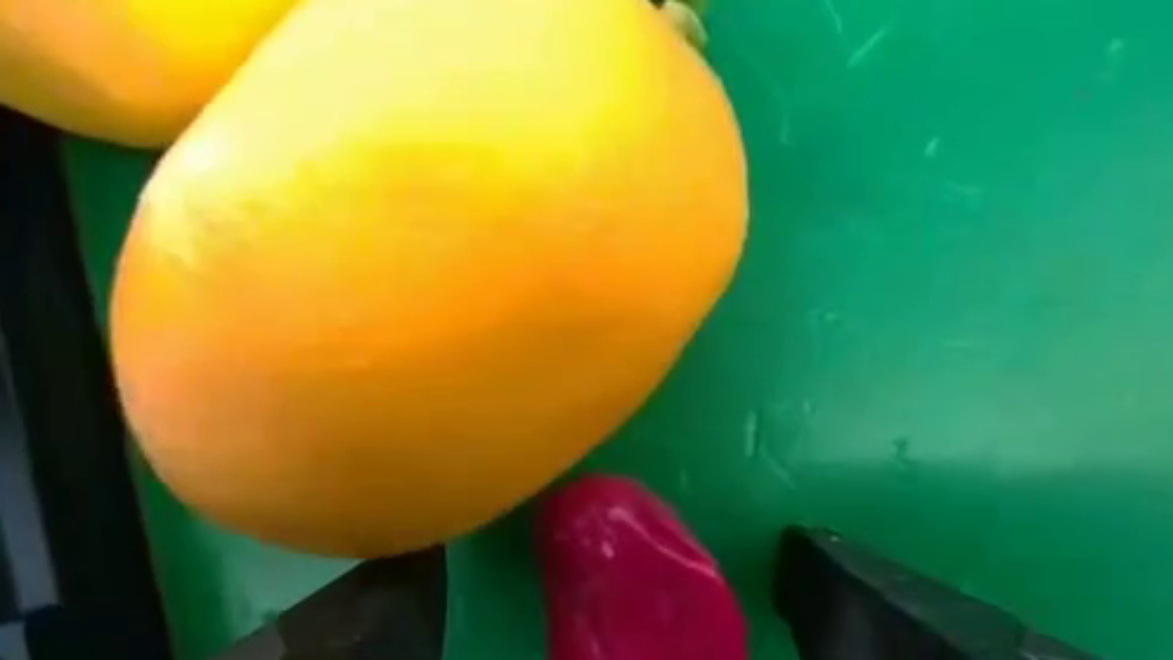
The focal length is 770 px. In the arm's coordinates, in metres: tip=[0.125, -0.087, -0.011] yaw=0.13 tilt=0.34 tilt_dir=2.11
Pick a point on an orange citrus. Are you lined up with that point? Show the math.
Orange citrus: pixel (426, 251)
Spot straight below the gripper: (621, 556)
Offset right in the picture ≈ -0.013 m
Offset up in the picture ≈ 0.035 m
Picture right, in the arm's axes = (cos(yaw), sin(yaw)) = (cos(0.13), sin(0.13)) = (0.992, 0.130)
Picture up, in the arm's axes = (-sin(yaw), cos(yaw)) = (-0.130, 0.992)
Move = offset right × picture right + offset up × picture up = -0.013 × (0.992, 0.130) + 0.035 × (-0.130, 0.992) = (-0.017, 0.033) m
New position = tip + move = (0.125, -0.087) + (-0.017, 0.033) = (0.108, -0.054) m
Distance to move = √((-0.017)² + 0.033²) = 0.037 m
Lined up (within 0.02 m)? 0.037 ≥ 0.02, so no
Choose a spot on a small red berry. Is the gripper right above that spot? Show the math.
Small red berry: pixel (639, 620)
Spot straight below the gripper: (621, 556)
Offset right in the picture ≈ 0.004 m
Offset up in the picture ≈ -0.003 m
Picture right, in the arm's axes = (cos(yaw), sin(yaw)) = (cos(0.13), sin(0.13)) = (0.992, 0.130)
Picture up, in the arm's axes = (-sin(yaw), cos(yaw)) = (-0.130, 0.992)
Move = offset right × picture right + offset up × picture up = 0.004 × (0.992, 0.130) + (-0.003) × (-0.130, 0.992) = (0.004, -0.002) m
New position = tip + move = (0.125, -0.087) + (0.004, -0.002) = (0.129, -0.089) m
Distance to move = √(0.004² + (-0.002)²) = 0.004 m
Lined up (within 0.02 m)? 0.004 < 0.02, so yes
